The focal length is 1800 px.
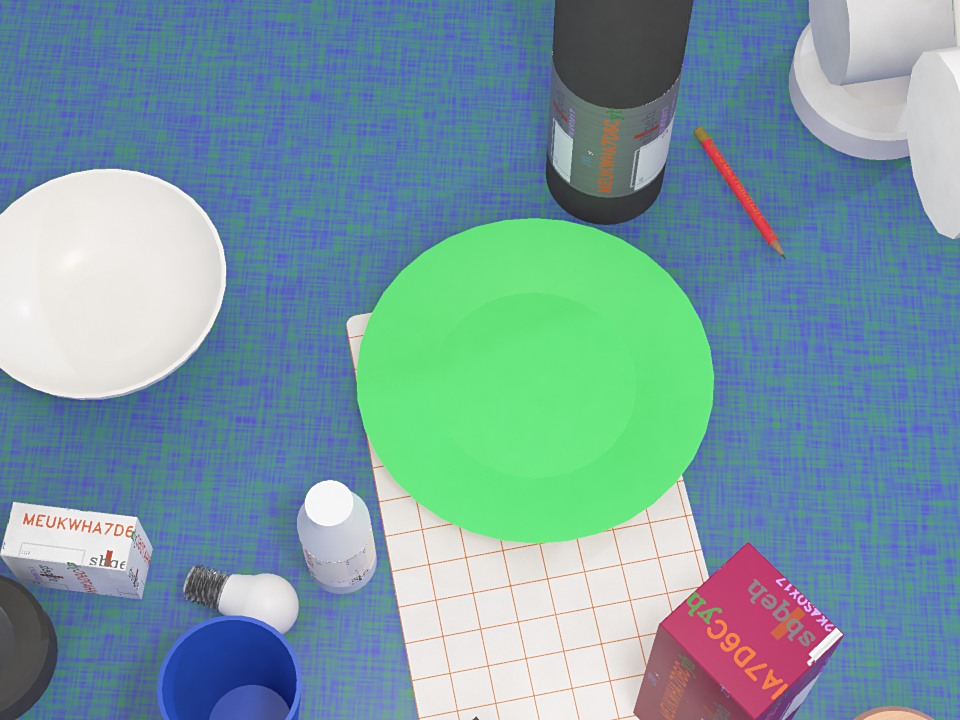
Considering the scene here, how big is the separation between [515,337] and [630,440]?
113mm

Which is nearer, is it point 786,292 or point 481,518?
point 481,518

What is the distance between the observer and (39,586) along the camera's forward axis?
1.211m

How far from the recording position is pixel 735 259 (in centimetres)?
131.6

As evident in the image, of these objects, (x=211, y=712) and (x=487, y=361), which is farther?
(x=487, y=361)

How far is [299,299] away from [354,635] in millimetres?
255

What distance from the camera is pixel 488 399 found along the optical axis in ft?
4.145

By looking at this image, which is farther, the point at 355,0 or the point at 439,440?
the point at 355,0

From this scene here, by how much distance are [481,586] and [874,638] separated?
0.863ft

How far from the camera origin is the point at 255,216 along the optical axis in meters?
1.334

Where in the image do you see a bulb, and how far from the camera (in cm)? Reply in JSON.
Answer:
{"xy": [244, 595], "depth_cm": 116.8}

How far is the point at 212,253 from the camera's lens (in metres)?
1.270

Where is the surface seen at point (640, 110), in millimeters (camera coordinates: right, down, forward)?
(106, -165, 1194)

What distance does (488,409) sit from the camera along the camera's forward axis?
1260mm

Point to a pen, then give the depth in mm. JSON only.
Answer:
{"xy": [738, 190], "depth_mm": 1332}

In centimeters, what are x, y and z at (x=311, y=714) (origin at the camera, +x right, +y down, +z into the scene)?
(-11.0, 23.1, 117.5)

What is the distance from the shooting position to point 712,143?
4.427 feet

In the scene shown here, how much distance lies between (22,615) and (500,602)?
31.3 centimetres

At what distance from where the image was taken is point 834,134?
1337 millimetres
